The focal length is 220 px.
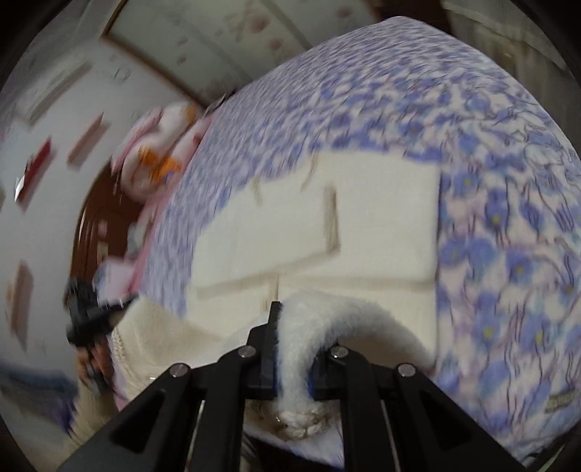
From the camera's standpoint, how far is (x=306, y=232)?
0.40m

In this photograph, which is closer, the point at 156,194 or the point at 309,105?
the point at 309,105

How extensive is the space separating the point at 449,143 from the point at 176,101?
8.505ft

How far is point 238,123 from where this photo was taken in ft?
3.15

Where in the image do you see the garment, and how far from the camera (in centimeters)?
(381,225), 31.1 centimeters

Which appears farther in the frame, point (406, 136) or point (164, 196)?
point (164, 196)

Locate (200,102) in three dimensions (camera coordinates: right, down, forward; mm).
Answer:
(-1066, -1730, 2034)

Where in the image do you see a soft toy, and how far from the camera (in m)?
(156, 153), 1.026 m

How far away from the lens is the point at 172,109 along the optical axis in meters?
1.15

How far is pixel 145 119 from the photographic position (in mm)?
952

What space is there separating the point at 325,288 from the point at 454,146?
32.7cm

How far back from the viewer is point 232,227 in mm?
546

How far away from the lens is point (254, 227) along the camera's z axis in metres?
0.49

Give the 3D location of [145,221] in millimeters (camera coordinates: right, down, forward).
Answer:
(-875, -171, 1119)

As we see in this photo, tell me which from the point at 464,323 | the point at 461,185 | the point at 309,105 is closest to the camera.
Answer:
the point at 464,323

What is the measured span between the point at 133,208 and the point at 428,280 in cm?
175.2

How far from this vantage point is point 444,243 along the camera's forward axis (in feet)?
0.82

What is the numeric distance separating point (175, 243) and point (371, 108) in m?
0.77

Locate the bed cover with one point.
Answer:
(508, 254)

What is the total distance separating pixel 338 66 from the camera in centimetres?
64.6
